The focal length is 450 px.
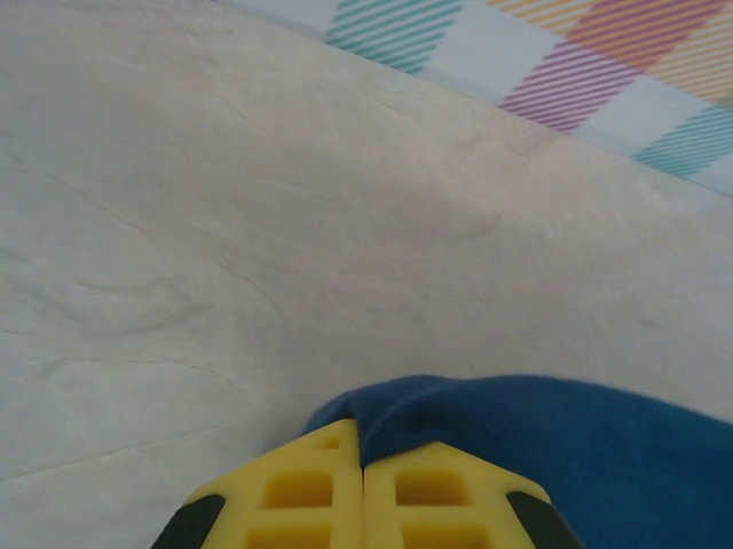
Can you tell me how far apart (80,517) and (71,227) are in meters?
0.150

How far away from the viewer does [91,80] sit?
0.925 ft

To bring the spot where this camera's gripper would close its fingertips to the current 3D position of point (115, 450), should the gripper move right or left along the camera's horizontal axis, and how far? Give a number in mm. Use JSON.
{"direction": "left", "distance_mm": 124}

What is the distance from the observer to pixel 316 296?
290mm

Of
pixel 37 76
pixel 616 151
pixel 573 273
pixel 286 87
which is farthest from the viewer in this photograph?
pixel 616 151

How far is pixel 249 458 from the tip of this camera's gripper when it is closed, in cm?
17.6

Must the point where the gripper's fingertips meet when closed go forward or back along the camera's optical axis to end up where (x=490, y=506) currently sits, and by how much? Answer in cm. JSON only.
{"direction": "back", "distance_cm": 3.3}

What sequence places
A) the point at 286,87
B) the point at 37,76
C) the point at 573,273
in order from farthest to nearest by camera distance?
the point at 573,273 → the point at 286,87 → the point at 37,76

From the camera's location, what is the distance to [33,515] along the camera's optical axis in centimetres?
20.4

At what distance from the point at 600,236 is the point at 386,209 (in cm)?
21.7

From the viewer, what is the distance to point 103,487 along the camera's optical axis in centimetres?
21.7

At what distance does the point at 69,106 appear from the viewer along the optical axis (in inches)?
10.69

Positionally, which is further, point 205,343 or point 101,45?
point 101,45

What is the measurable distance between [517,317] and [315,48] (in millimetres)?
266

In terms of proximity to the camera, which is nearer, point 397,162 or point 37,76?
point 37,76

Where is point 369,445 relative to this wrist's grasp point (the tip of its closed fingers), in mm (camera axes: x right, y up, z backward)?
(1, 6, 16)

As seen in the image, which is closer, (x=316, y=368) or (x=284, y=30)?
(x=316, y=368)

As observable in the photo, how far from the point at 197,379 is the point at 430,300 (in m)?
0.162

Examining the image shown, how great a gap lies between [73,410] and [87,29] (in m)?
0.243

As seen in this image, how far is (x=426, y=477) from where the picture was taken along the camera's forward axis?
0.071 m

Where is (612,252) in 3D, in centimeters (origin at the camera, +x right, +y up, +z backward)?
(23.1, 2.2, -40.9)

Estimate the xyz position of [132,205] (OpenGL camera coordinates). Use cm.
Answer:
(-13.6, 4.2, -26.6)

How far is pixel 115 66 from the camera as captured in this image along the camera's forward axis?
29.1 cm

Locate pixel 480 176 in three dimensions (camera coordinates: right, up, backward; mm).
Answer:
(102, 84, -379)

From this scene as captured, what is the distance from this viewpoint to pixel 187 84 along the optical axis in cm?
30.6

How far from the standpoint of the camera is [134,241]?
260mm

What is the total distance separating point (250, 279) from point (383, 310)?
3.54 inches
